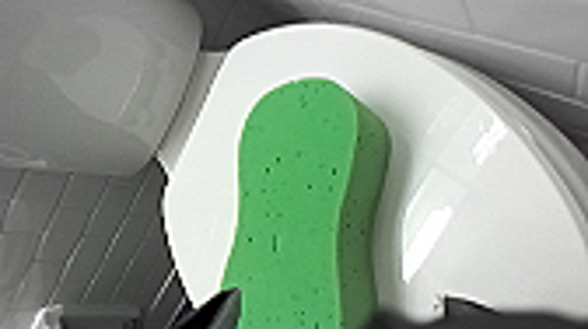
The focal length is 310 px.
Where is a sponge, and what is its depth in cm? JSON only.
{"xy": [302, 211], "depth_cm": 22.3}
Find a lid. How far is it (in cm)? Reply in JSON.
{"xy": [456, 176], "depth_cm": 21.9}
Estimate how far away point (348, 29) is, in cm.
30.2
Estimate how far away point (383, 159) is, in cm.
24.3
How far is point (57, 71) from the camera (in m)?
0.41
